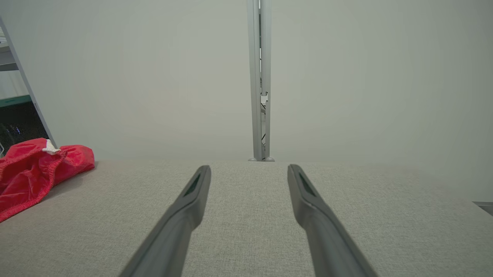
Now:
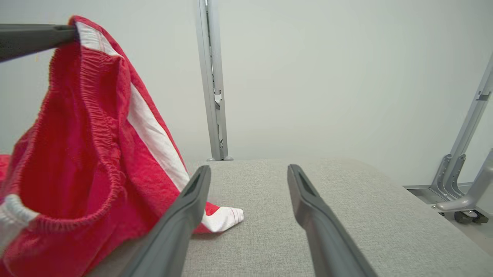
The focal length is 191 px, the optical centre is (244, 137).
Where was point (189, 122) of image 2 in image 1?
[235, 121]
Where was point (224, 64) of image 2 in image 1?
[273, 66]
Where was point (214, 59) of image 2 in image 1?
[263, 60]
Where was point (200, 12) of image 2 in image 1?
[253, 14]
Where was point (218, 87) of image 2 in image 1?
[265, 88]
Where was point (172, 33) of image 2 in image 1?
[225, 36]
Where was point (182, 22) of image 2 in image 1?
[235, 25]
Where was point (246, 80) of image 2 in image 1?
[293, 81]
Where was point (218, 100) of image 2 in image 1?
[264, 101]
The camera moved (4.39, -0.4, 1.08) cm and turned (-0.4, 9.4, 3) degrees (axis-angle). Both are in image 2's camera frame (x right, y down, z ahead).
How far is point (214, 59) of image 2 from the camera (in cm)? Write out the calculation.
In image 1: (263, 60)
Lens distortion: small
Corrected for the turn = (263, 60) rotated by (0.4, -9.4, -3) degrees = (228, 58)
Parallax in x = 228 - 214 = 14 px
Pixels from centre = 228 - 244 = -16 px
Depth = (focal length × move right - pixels from centre × move ahead) / parallax = (191 × 4.39 - (-16) × 1.08) / 14 = (838.49 - (-17.28)) / 14 = 855.77 / 14 = 61.1 cm
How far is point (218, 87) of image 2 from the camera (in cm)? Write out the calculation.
In image 1: (265, 88)
Lens distortion: small
Corrected for the turn = (265, 88) rotated by (0.4, -9.4, -3) degrees = (231, 87)
Parallax in x = 231 - 218 = 13 px
Pixels from centre = 231 - 244 = -13 px
Depth = (focal length × move right - pixels from centre × move ahead) / parallax = (191 × 4.39 - (-13) × 1.08) / 13 = (838.49 - (-14.04)) / 13 = 852.53 / 13 = 65.6 cm
